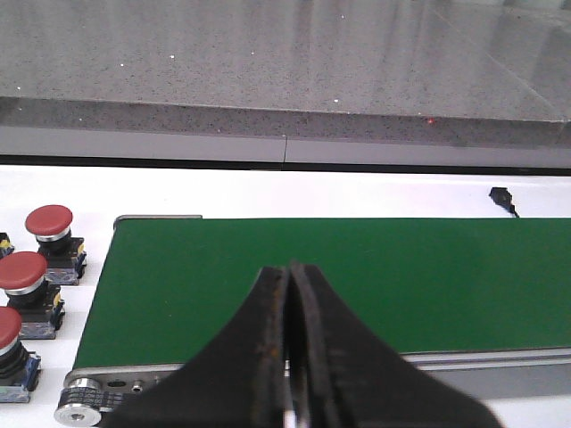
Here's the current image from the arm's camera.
(1) What's the depth of the green conveyor belt seen at (375, 275) in this frame in centimeters?
Solution: It's roughly 37.6 cm from the lens.
(2) Is the point at (232, 272) less than 19 cm out from the lens? Reply YES or NO.
Solution: NO
(3) Estimate the camera's range to the point at (242, 226). I need it in centimeters.
Solution: Roughly 41.1 cm.
(4) What is the true 3D distance from the point at (383, 88) to the point at (232, 272) in centimeters?
Solution: Best guess: 38.6 cm.
(5) Checking: how far is the point at (542, 148) from my camera right now in centimeters?
Solution: Looks like 63.6 cm.
(6) I need to know which of the point at (383, 88) and the point at (478, 300) is farther from the camera.
Solution: The point at (383, 88) sits farther back.
